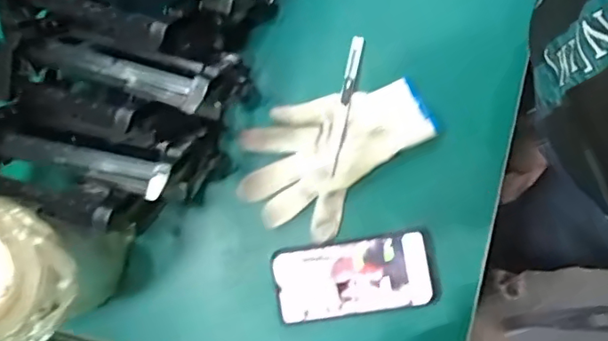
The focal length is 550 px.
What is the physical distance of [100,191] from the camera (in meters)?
0.477

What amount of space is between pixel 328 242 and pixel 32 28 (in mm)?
335

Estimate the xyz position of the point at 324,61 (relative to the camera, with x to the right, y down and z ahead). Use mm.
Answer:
(23, -122, 605)

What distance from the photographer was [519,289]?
4.371 feet

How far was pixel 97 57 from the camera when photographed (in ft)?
1.515

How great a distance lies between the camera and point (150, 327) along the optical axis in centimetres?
60.0

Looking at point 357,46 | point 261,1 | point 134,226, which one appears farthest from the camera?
point 357,46

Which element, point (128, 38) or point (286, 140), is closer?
point (128, 38)

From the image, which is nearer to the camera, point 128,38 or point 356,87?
point 128,38

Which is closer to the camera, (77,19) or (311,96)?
(77,19)

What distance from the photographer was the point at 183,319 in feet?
1.989

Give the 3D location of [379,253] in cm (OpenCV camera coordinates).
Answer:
(7.7, 8.5, 56.0)

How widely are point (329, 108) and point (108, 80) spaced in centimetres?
22.0

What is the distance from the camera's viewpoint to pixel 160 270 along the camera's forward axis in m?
0.605

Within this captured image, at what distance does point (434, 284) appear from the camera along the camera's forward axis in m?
0.553

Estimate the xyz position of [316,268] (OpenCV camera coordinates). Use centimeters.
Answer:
(1.3, 10.1, 56.3)

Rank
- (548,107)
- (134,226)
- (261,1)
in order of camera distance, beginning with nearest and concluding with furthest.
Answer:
1. (548,107)
2. (134,226)
3. (261,1)

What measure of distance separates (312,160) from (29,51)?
277 mm

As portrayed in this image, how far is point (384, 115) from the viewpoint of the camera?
1.836ft

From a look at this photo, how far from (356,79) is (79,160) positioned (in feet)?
0.941

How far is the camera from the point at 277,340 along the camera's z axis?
58.3 centimetres

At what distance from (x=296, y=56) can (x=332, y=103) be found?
0.075m

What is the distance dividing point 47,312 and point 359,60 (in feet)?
1.256
